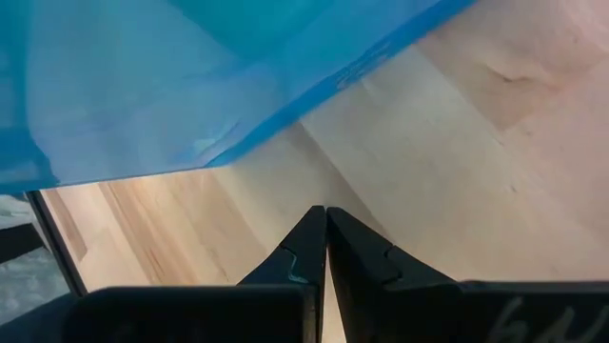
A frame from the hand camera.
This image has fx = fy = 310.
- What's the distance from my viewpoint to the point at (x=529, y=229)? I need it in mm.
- 83 mm or so.
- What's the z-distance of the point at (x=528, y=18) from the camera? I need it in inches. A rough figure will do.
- Maybe 3 in.
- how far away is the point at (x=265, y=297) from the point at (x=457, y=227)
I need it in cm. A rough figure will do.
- Roughly 8 cm in a straight line.
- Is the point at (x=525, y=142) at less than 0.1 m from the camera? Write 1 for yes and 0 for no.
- 1
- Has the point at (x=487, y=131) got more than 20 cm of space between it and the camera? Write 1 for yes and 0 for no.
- 0
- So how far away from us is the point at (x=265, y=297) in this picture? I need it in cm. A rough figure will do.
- Roughly 3 cm from the viewpoint.
